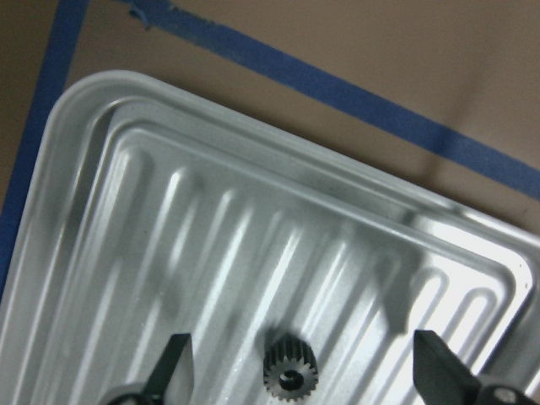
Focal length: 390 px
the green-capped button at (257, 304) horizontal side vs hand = no green-capped button in this image
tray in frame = yes
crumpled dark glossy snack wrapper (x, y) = not in view
